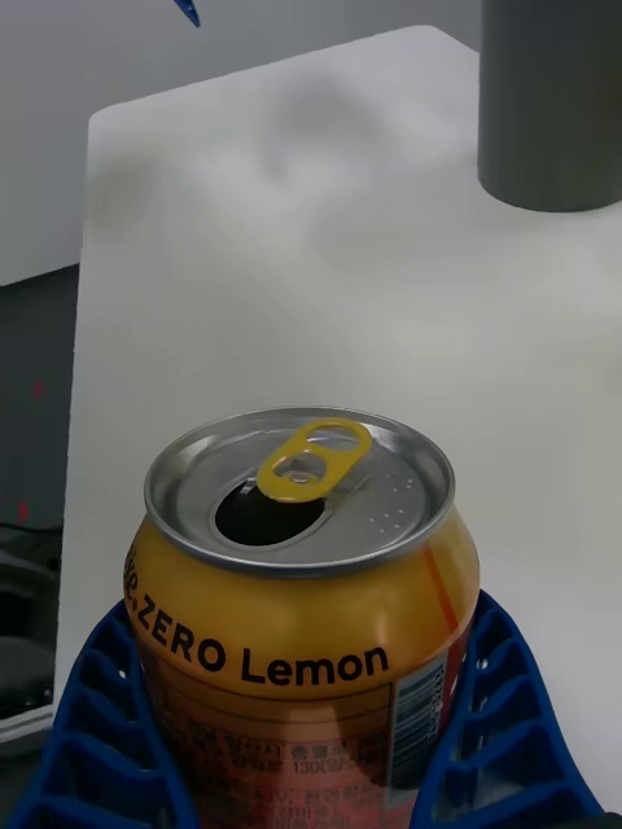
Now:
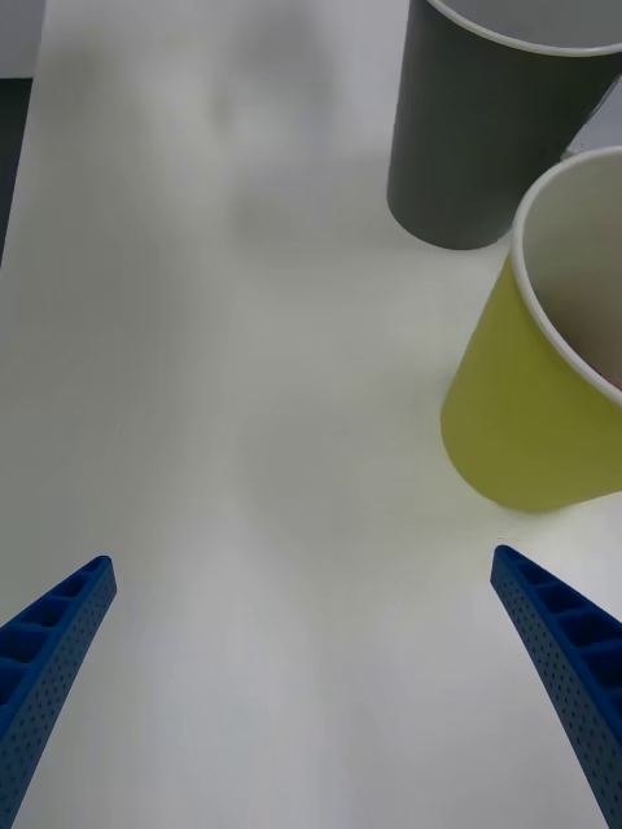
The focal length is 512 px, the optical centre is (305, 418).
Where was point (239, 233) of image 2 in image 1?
[334, 258]
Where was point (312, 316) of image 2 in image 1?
[455, 312]
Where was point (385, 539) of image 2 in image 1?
out of view
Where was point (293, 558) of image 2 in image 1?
[578, 613]
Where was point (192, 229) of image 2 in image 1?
[281, 268]
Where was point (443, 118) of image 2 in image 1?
[564, 29]
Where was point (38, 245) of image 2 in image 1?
[115, 323]
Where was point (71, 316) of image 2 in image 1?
[168, 380]
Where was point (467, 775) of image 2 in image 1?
out of view
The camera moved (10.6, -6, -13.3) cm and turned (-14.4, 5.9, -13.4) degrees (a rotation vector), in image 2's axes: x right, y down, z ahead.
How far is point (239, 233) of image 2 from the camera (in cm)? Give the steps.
Match in image 1: (334, 258)
Lens distortion: small
Without the rotation = (334, 258) rotated by (14.4, -5.9, 13.4) degrees = (338, 110)
Shift in y = 110 - 233 = -123 px
Pixels from centre = 110 - 418 = -308 px
Depth = (focal length * move down - pixels from centre * move ahead) / shift = (512 * (-6) - (-308) * (-13.3)) / (-123) = (-3072 - 4096.4) / (-123) = -7168.4 / (-123) = 58.3 cm
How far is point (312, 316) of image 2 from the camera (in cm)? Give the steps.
Match in image 1: (455, 312)
Lens distortion: small
Without the rotation = (455, 312) rotated by (14.4, -5.9, 13.4) degrees = (446, 209)
Shift in x = 446 - 312 = 134 px
Pixels from centre = 446 - 305 = 141 px
Depth = (focal length * move right - pixels from centre * move ahead) / shift = (512 * 10.6 - 141 * (-13.3)) / 134 = (5427.2 - (-1875.3)) / 134 = 7302.5 / 134 = 54.5 cm
